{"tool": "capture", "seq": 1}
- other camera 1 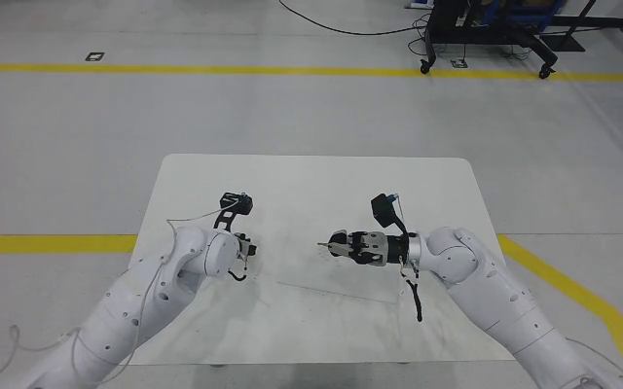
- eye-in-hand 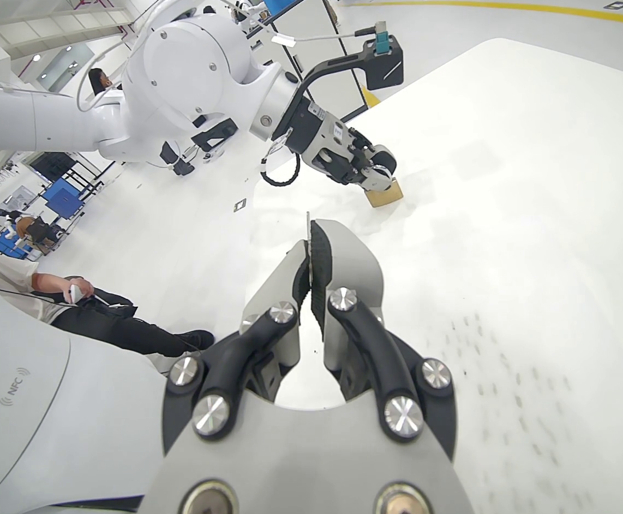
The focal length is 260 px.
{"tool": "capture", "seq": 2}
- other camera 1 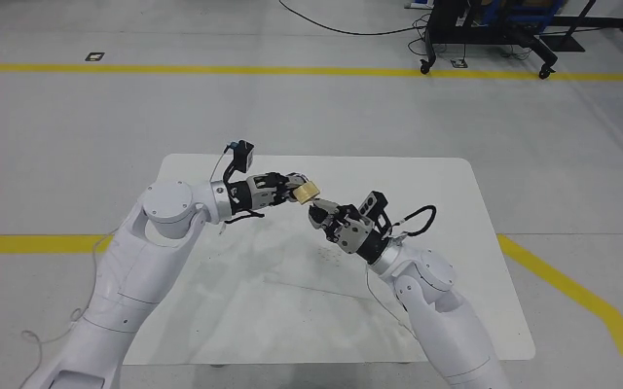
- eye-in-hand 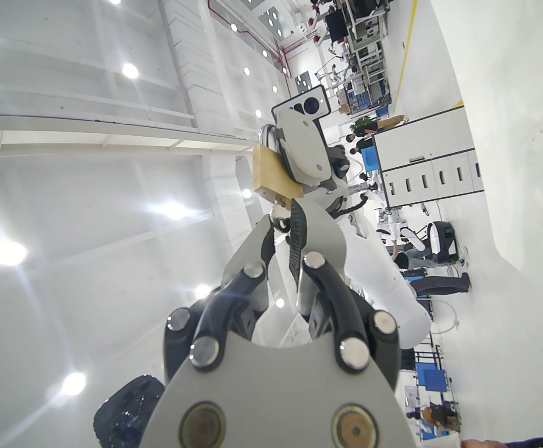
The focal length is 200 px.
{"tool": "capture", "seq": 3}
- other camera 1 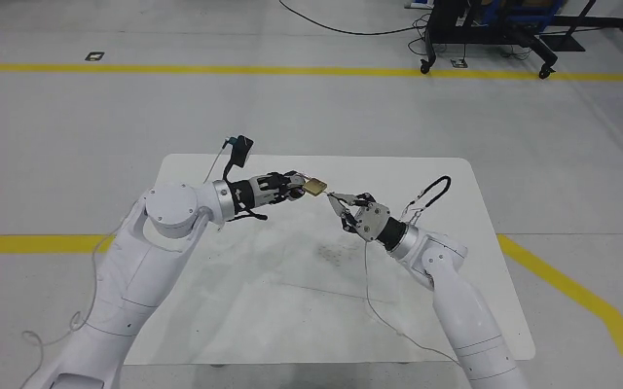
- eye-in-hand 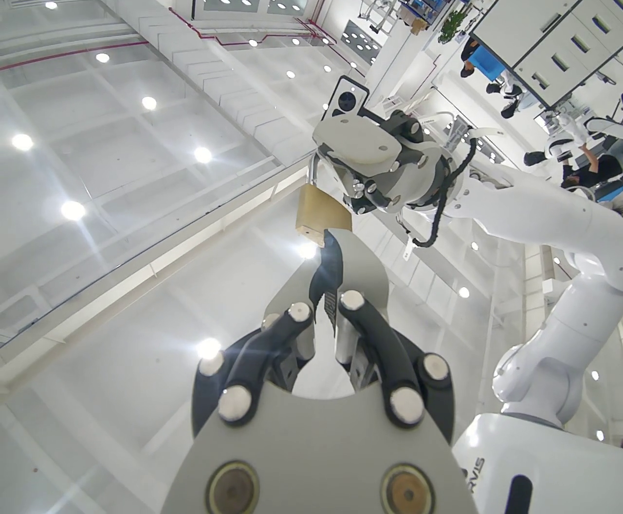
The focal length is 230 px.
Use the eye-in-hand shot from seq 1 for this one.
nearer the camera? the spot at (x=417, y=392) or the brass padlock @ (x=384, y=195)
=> The spot at (x=417, y=392)
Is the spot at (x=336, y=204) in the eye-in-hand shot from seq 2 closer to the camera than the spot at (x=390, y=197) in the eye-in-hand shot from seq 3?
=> No
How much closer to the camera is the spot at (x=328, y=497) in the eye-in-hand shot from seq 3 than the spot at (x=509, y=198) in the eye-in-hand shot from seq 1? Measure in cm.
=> 23.4 centimeters
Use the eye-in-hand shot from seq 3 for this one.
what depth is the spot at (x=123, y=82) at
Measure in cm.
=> 270.6 centimeters
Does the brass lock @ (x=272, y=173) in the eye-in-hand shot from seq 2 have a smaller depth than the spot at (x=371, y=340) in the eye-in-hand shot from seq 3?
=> No
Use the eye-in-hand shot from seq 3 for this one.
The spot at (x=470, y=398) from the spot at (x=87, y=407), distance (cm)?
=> 442.1 centimeters
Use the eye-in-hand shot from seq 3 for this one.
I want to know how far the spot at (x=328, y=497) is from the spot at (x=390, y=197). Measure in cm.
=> 19.0 centimeters
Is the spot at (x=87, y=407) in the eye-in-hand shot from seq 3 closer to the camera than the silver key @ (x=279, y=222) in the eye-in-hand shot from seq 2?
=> No
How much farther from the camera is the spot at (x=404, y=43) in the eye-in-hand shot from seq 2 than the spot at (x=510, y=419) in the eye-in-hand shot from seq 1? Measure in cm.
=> 257.4 centimeters
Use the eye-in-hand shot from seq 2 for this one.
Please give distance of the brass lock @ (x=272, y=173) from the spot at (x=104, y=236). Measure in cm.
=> 256.3 centimeters
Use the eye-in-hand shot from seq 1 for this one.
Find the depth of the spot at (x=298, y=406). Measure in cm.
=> 26.6 centimeters
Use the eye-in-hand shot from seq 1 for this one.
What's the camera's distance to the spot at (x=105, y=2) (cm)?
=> 395.6 centimeters
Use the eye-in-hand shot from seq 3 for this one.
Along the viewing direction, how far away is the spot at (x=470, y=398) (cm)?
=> 314.4 centimeters
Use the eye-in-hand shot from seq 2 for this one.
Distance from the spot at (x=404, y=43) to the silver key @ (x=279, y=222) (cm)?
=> 414.1 centimeters
